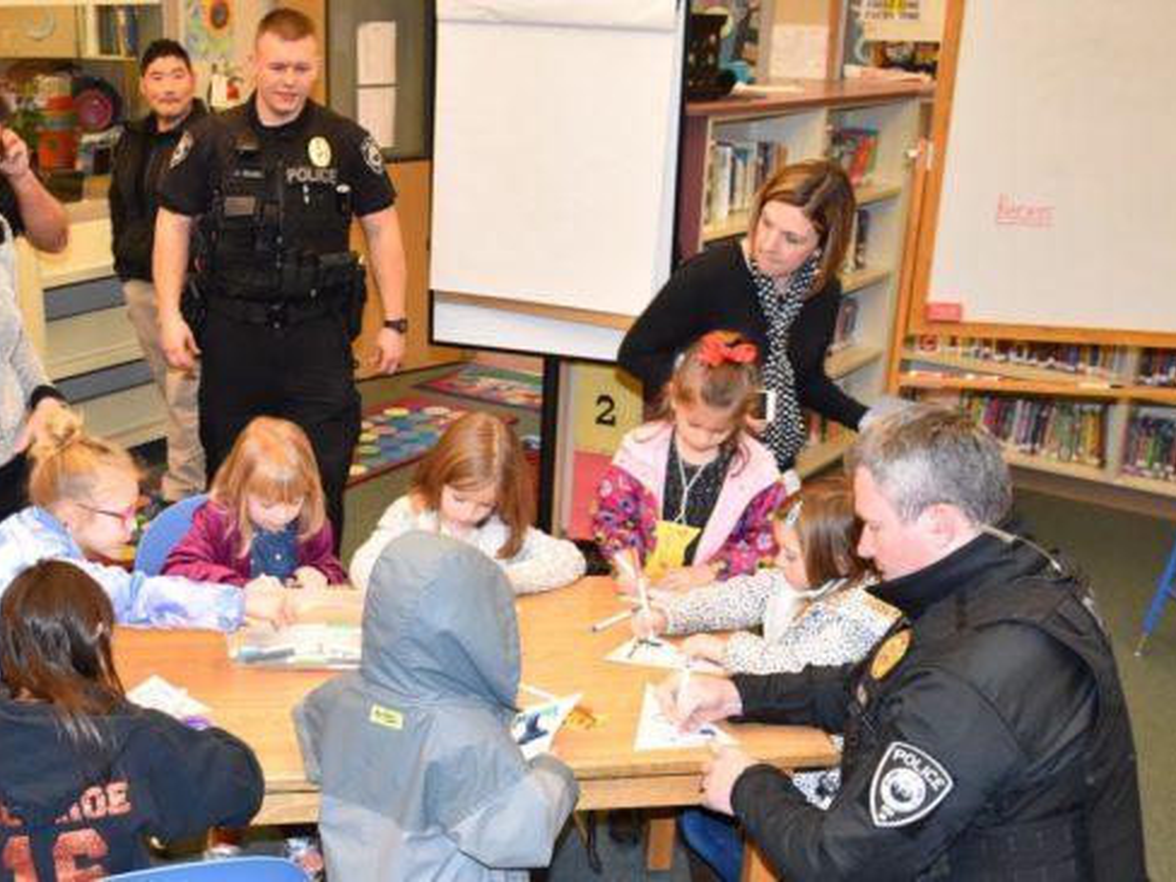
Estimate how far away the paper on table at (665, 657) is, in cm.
253.1
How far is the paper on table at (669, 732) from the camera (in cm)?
226.5
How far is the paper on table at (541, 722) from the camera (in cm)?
221.9
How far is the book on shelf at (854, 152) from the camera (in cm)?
566.8
